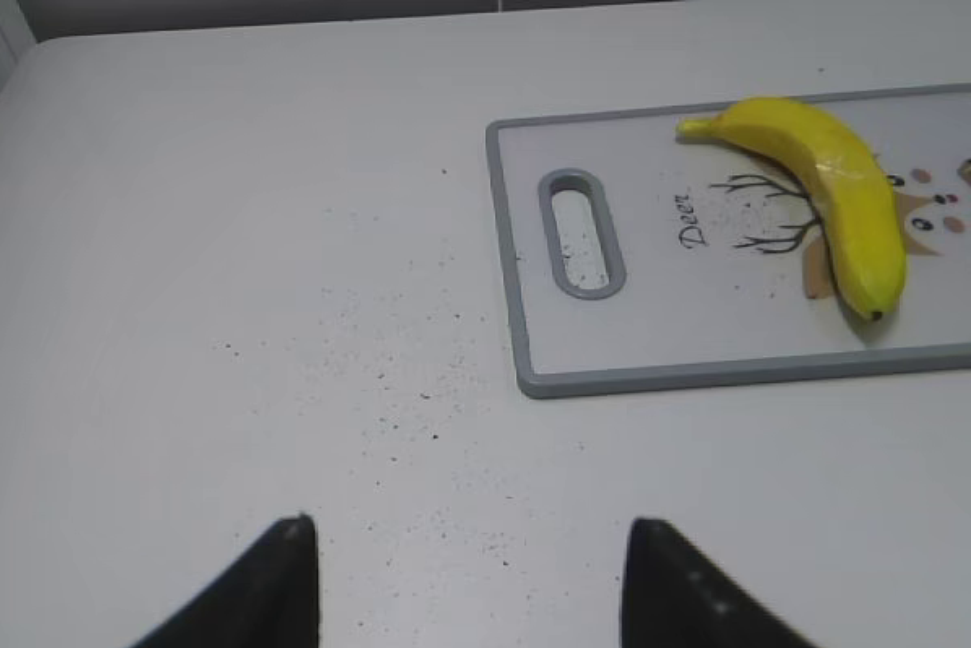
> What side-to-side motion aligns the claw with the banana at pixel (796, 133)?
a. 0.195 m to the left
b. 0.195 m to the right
b. 0.195 m to the right
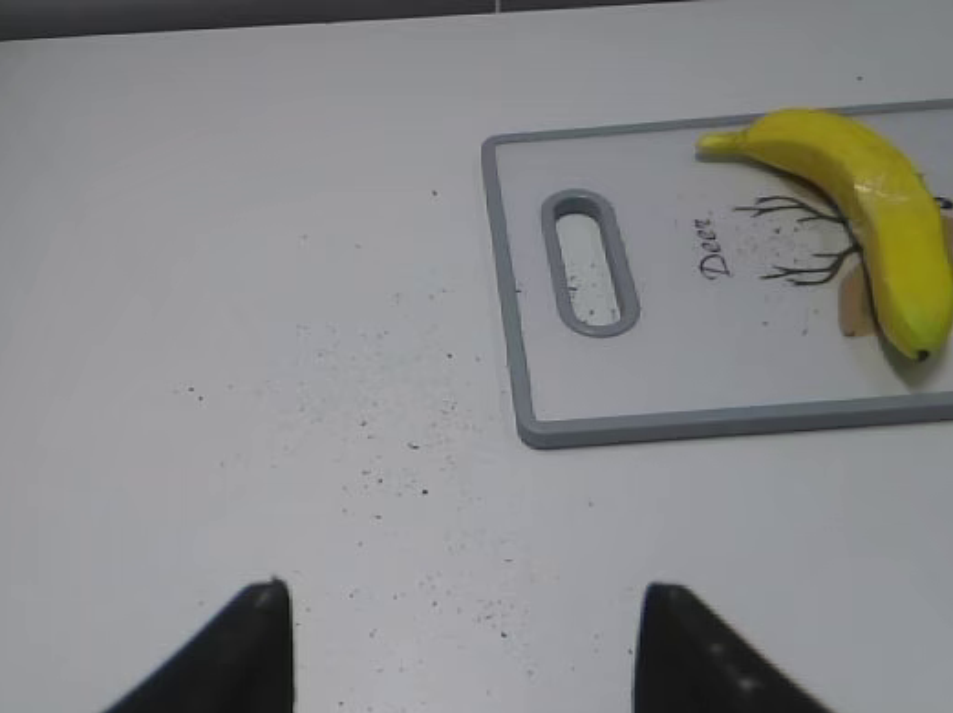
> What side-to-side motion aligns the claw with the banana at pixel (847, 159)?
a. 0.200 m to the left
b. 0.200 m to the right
b. 0.200 m to the right
